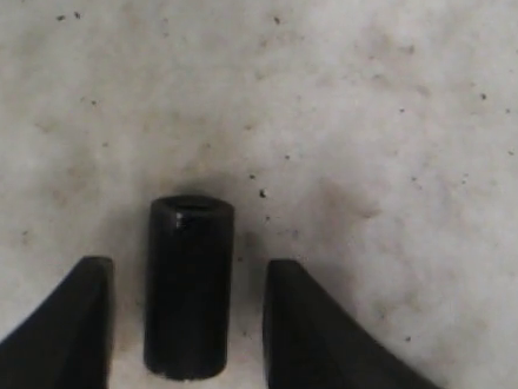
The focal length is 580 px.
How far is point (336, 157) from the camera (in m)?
0.130
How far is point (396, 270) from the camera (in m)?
0.131
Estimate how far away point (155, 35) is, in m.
0.131
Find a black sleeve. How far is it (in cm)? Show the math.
Pixel: (188, 287)
Opposite edges: (183, 380), (193, 195)
Apparent size = sqrt((193 - 183)**2 + (380 - 195)**2) = 185 px
Real size ~ 3.8 cm
Distance = focal length * real size / apparent size = 580 * 3.8 / 185 = 11.9 cm
